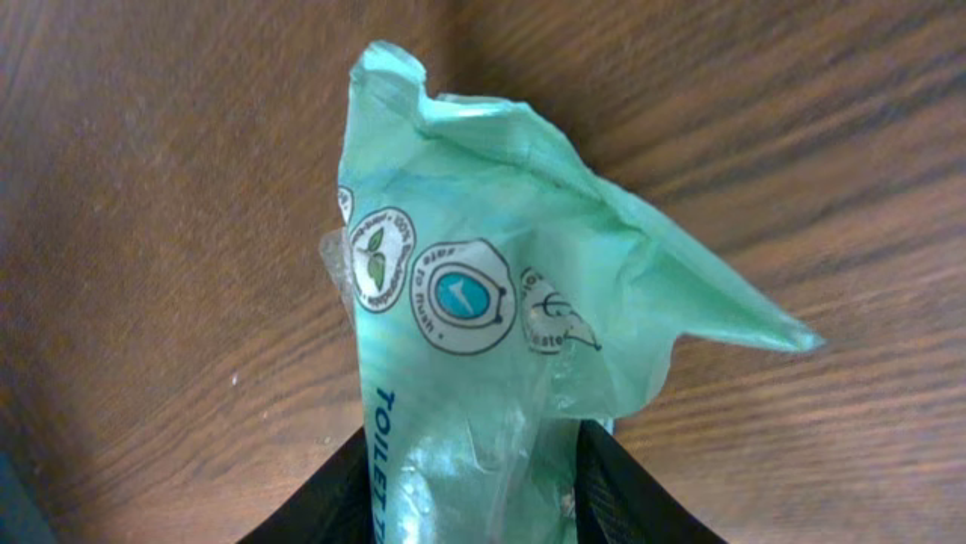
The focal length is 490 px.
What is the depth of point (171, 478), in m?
0.229
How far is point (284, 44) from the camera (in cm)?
12.0
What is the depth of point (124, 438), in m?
0.243
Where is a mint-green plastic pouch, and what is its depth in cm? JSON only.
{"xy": [529, 284], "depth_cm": 7.1}
